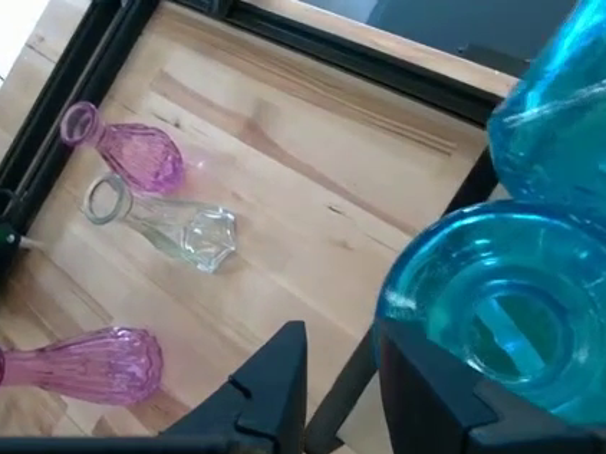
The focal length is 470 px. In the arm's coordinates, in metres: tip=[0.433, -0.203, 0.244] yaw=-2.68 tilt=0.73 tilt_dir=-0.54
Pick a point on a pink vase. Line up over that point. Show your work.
Pink vase: pixel (98, 367)
Spot straight below the gripper: (466, 361)
Error right in the image ≈ -0.272 m
Error up in the image ≈ -0.005 m
Image right, in the arm's axes = (cos(yaw), sin(yaw)) = (cos(-2.68), sin(-2.68)) = (-0.895, -0.445)
Image up, in the arm's axes = (-sin(yaw), cos(yaw)) = (0.445, -0.895)
Move = error right × image right + error up × image up = -0.272 × (-0.895, -0.445) + (-0.005) × (0.445, -0.895) = (0.241, 0.126) m
Goal = tip + move = (0.433, -0.203) + (0.241, 0.126) = (0.674, -0.077) m
Length of the move = √(0.241² + 0.126²) = 0.272 m
Lined up to begin with (within 0.02 m)? 0.272 ≥ 0.02, so no
